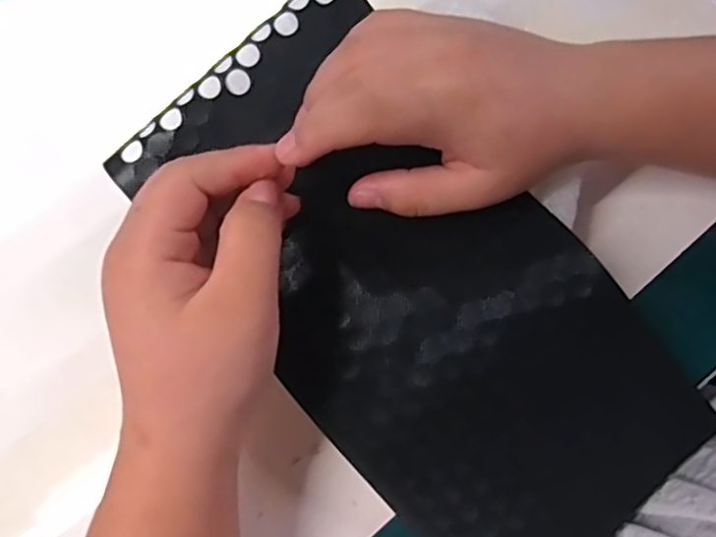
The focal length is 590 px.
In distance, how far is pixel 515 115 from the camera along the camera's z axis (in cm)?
21.7

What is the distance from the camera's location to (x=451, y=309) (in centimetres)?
24.7

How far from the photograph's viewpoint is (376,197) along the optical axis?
24.2cm

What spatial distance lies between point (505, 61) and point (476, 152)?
0.038m

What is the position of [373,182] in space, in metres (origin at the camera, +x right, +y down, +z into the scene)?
(0.007, -0.036, 0.242)

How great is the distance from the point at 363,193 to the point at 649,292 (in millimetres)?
154

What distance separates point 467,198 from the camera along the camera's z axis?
0.235 m

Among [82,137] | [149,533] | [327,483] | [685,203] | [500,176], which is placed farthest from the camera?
[82,137]

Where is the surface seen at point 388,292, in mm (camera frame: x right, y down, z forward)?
(13, 10, 247)

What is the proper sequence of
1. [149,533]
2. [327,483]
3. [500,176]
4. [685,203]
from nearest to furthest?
[149,533]
[500,176]
[327,483]
[685,203]

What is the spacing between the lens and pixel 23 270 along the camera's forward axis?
0.986ft

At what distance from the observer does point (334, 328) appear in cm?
24.7

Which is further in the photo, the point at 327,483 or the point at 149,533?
the point at 327,483

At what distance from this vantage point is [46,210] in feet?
1.031

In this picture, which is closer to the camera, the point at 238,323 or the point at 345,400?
the point at 238,323

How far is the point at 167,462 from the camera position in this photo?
0.197m

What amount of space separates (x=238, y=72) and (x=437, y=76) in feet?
0.309

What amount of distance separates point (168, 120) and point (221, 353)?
0.116 meters

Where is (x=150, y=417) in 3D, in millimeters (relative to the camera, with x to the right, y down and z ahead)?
(-67, 49, 198)

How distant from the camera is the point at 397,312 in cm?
24.7

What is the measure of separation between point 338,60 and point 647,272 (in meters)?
0.182

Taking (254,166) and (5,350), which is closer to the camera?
(254,166)

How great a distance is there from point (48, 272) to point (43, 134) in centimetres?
9.2
